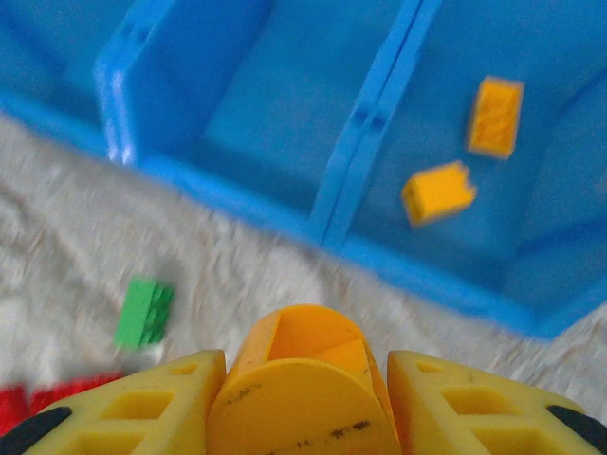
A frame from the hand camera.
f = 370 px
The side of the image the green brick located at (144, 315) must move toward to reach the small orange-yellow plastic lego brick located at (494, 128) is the right.
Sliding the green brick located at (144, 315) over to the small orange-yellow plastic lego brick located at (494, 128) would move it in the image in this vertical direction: up.
